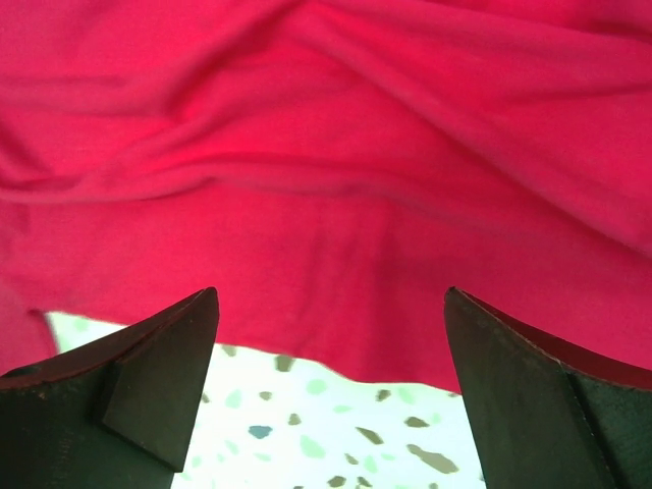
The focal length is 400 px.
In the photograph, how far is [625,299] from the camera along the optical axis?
18.3cm

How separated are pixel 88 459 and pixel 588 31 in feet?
0.709

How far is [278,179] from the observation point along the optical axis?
8.57 inches

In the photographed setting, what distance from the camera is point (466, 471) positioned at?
0.233 m

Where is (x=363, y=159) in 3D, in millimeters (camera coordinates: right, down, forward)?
(15, -46, 202)

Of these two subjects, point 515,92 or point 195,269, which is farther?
point 195,269

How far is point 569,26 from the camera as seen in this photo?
0.164 m

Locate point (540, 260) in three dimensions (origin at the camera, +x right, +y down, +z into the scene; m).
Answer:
(0.098, 0.004, 0.190)

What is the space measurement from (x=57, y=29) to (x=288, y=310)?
0.702 feet

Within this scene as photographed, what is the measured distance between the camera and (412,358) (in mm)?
222

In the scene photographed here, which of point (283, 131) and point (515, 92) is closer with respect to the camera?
point (515, 92)

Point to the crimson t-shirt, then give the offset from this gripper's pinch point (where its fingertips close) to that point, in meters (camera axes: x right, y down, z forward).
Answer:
(326, 153), offset (-0.003, -0.068, 0.057)

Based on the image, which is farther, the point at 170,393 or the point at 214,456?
the point at 214,456

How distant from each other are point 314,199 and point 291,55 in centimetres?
7.2

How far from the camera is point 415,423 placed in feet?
0.769

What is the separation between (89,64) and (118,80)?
0.022 m

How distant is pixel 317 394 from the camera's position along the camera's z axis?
0.250m

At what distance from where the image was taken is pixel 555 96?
17.0cm
